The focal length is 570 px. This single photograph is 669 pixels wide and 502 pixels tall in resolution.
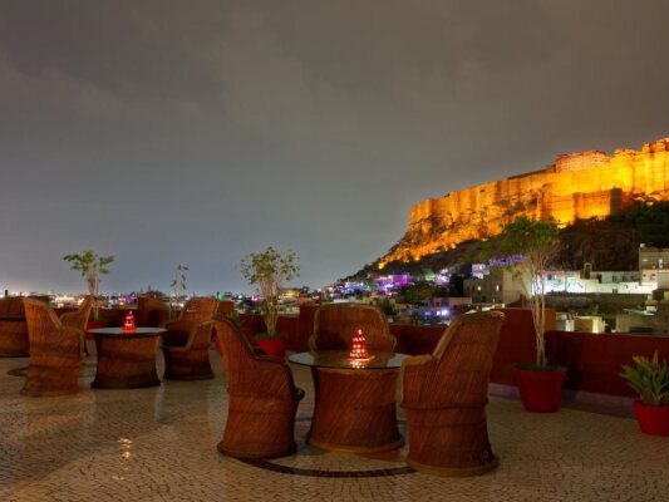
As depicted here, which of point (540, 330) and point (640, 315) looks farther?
point (640, 315)

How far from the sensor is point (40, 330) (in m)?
6.19

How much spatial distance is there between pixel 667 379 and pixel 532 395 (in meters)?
1.20

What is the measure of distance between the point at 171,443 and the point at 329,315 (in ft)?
7.02

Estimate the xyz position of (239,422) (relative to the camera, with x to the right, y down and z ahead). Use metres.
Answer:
(-0.66, 1.18, 3.96)

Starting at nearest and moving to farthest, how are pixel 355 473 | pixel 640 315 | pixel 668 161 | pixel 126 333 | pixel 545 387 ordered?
pixel 355 473 < pixel 545 387 < pixel 126 333 < pixel 640 315 < pixel 668 161

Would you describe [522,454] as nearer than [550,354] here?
Yes

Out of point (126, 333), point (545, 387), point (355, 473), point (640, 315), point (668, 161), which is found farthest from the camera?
point (668, 161)

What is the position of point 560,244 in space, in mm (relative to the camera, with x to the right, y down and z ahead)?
(2905, -87, 7335)

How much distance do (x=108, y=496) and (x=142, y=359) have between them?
388cm

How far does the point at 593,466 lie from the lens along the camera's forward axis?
12.4 ft

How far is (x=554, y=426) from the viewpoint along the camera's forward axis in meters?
4.94

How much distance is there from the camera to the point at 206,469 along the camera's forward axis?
3.60 metres

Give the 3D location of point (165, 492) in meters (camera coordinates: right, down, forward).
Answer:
(-0.93, 1.33, 3.17)

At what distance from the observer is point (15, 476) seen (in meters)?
3.39

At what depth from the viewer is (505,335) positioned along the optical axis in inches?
256

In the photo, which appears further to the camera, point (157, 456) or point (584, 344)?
point (584, 344)

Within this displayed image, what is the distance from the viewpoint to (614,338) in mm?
5695

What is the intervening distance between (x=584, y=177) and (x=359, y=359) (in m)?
75.8

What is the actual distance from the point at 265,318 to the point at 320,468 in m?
6.91

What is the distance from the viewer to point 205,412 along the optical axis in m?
5.37

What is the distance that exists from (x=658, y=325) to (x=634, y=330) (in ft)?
1.78

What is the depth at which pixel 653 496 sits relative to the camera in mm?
3207
